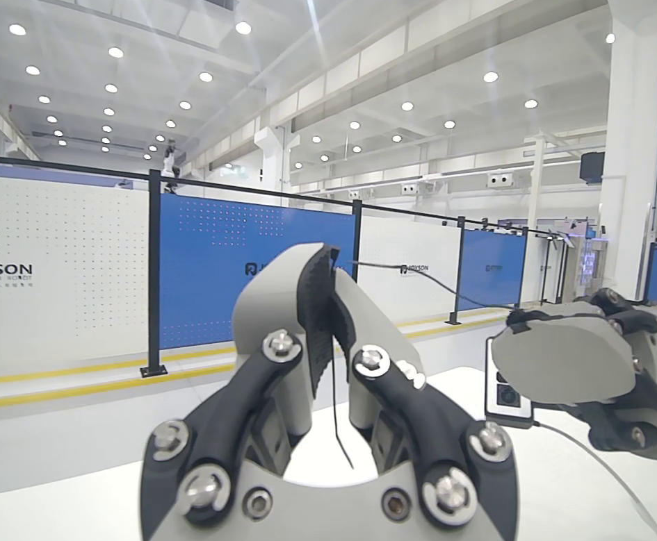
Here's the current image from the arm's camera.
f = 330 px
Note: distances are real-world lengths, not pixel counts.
Going straight from the point at column 83, row 18 to the point at column 28, row 348 covers 17.0 feet.
Of the pair the point at column 106, row 51 and the point at column 28, row 348, the one farther out is the point at column 106, row 51.
Along the camera's viewing axis, the point at column 602, row 433 is 0.7 feet out.
Between the point at column 634, row 201 and the point at column 443, row 243, the one closer to the camera is the point at column 443, row 243.
